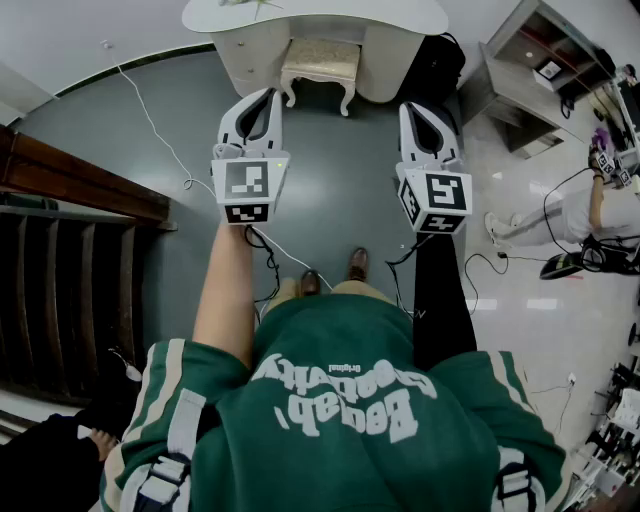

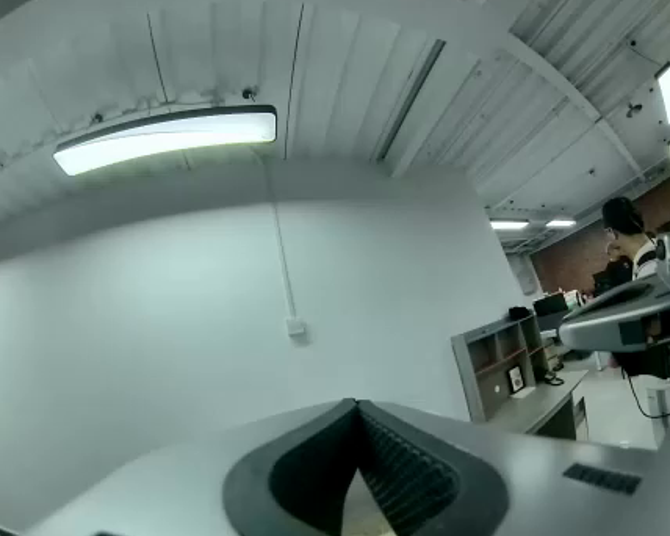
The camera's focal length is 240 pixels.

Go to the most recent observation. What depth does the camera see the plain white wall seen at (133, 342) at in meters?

The plain white wall seen at (133, 342) is at a depth of 0.99 m.

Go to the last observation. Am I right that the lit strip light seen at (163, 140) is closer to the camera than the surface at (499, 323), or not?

yes

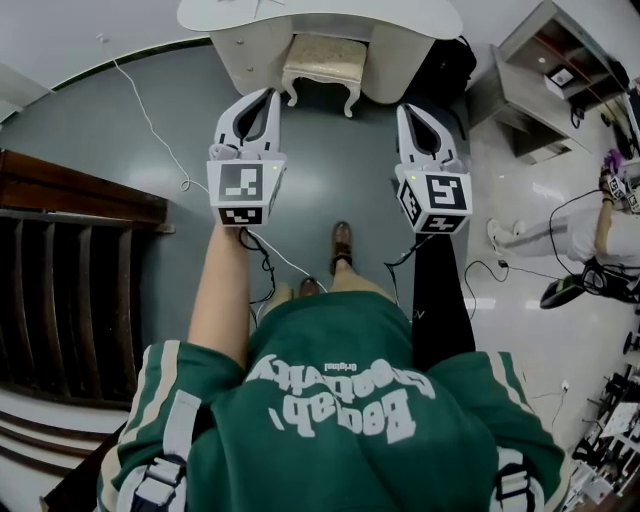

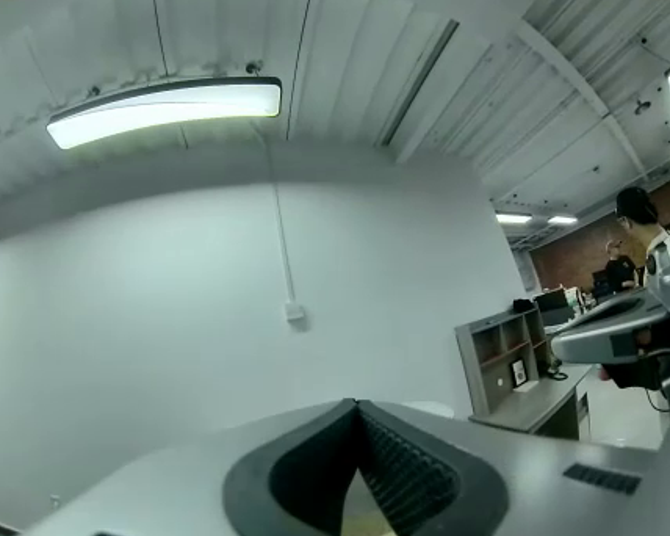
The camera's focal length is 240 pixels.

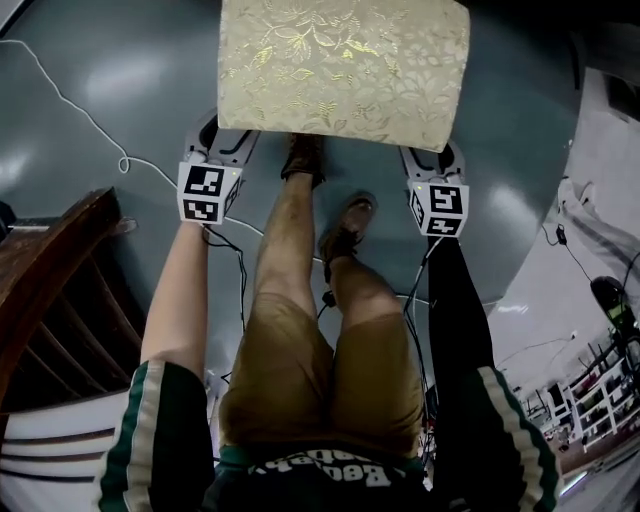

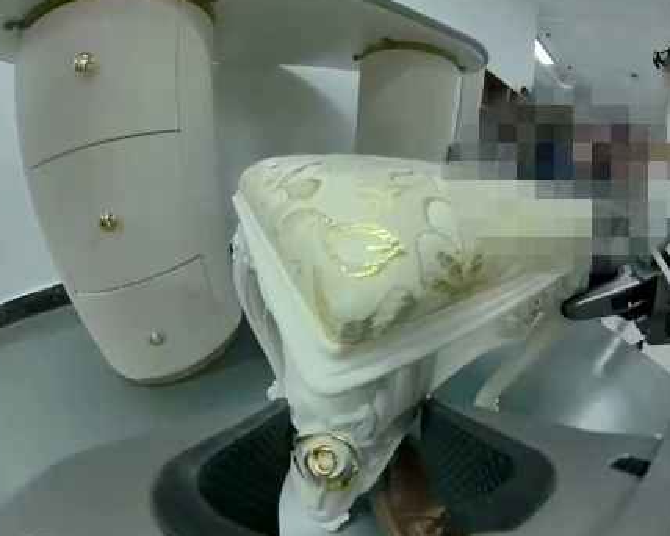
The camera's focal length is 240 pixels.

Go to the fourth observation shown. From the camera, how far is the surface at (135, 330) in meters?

The distance from the camera to the surface at (135, 330) is 0.94 m.

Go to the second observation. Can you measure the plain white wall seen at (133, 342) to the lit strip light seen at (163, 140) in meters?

The distance separating the plain white wall seen at (133, 342) and the lit strip light seen at (163, 140) is roughly 0.99 m.

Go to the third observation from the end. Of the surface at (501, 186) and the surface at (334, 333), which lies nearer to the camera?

Weighing the surface at (501, 186) against the surface at (334, 333) for camera distance, the nearer is the surface at (334, 333).

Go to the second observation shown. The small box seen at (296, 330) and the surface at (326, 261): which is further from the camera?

Between the small box seen at (296, 330) and the surface at (326, 261), the greater distance from the camera belongs to the surface at (326, 261).

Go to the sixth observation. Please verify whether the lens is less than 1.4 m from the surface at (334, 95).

yes

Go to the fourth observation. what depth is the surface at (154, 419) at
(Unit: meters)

The surface at (154, 419) is at a depth of 0.82 m.

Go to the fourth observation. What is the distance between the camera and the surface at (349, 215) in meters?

As far as I can tell, the surface at (349, 215) is 1.40 m from the camera.

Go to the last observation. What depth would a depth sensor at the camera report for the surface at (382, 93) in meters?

The photo places the surface at (382, 93) at a depth of 0.54 m.

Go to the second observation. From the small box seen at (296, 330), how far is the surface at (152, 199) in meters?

The 3D distance between the small box seen at (296, 330) and the surface at (152, 199) comes to 1.22 m.

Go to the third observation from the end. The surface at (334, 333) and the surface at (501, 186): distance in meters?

The direct distance between the surface at (334, 333) and the surface at (501, 186) works out to 2.71 m.

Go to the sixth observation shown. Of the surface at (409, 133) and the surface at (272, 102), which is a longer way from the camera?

Looking at the surface at (409, 133) and the surface at (272, 102), the one further back is the surface at (272, 102).

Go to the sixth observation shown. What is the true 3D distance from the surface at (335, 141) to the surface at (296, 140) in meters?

Straight-line distance, the surface at (335, 141) to the surface at (296, 140): 0.17 m.

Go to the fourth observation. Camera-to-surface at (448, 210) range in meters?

The surface at (448, 210) is at a depth of 1.63 m.

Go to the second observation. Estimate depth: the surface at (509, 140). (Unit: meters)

The camera's distance to the surface at (509, 140) comes out to 1.69 m.

